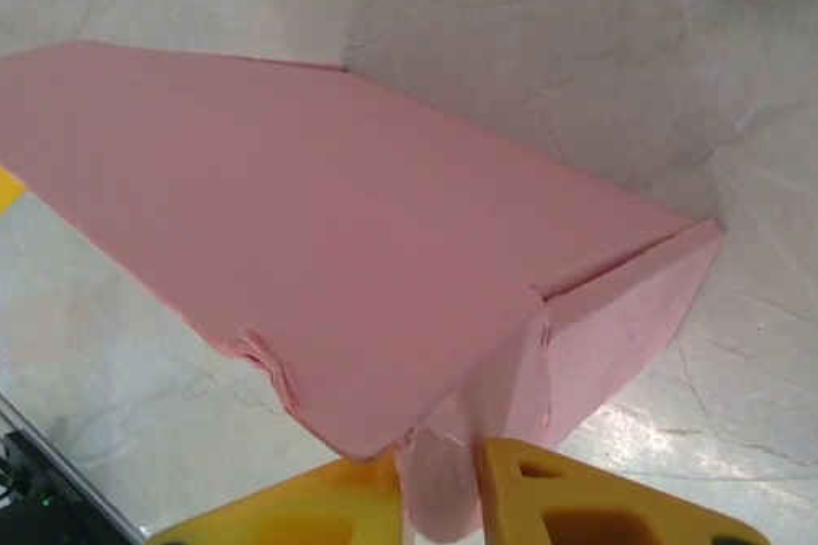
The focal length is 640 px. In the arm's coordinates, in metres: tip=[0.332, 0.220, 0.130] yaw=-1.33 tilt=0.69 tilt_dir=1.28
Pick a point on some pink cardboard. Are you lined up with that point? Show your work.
Pink cardboard: at (437, 288)
Spot straight below the gripper: (446, 475)
Offset right in the image: about -0.007 m
Offset up in the image: about 0.025 m
Image right, in the arm's axes = (cos(yaw), sin(yaw)) = (cos(-1.33), sin(-1.33)) = (0.238, -0.971)
Image up, in the arm's axes = (-sin(yaw), cos(yaw)) = (0.971, 0.238)
Move = offset right * image right + offset up * image up = -0.007 * (0.238, -0.971) + 0.025 * (0.971, 0.238) = (0.023, 0.013) m
New position = tip + move = (0.332, 0.220) + (0.023, 0.013) = (0.355, 0.233) m
Length of the move = sqrt(0.023^2 + 0.013^2) = 0.026 m
Lined up (within 0.02 m)? 0.026 >= 0.02, so no
